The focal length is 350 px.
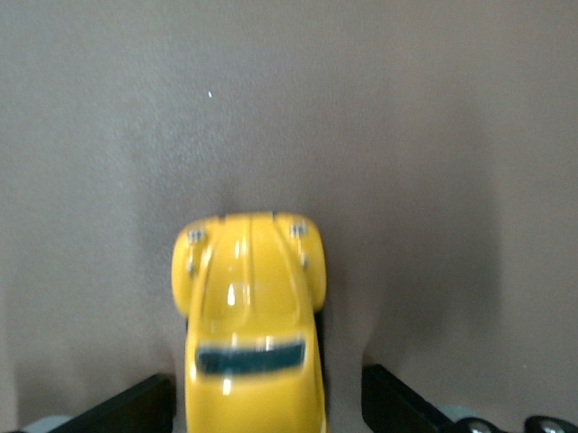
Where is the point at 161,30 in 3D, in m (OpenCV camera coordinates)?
(-0.044, -0.065, 0.118)

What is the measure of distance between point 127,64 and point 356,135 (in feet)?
0.27

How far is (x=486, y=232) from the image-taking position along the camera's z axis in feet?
0.43

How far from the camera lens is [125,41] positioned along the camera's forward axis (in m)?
0.12

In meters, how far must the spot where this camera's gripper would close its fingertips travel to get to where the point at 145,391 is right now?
0.06

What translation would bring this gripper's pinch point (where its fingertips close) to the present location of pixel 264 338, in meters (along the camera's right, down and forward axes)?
(0.003, -0.029, -0.066)

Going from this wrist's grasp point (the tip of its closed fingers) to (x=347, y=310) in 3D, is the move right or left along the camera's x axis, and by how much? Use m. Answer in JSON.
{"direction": "right", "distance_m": 0.031}

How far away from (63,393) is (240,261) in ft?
0.26

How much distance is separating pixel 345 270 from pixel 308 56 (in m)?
0.08

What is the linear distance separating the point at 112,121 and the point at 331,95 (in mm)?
76

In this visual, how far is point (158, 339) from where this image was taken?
0.12m

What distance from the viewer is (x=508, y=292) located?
0.435 ft

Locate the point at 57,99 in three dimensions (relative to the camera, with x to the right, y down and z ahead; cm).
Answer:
(-7.8, -4.0, 11.5)

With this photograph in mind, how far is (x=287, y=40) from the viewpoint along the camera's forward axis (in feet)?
0.40

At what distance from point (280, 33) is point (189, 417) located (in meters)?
0.12

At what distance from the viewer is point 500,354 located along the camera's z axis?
0.436ft

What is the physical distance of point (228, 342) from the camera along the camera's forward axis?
3.84 inches

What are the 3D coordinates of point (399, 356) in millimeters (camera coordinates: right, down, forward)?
(40, 51, 130)

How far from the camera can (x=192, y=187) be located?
0.12 meters

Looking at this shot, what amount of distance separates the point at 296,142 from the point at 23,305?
10.7cm

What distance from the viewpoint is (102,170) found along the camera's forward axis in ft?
0.39
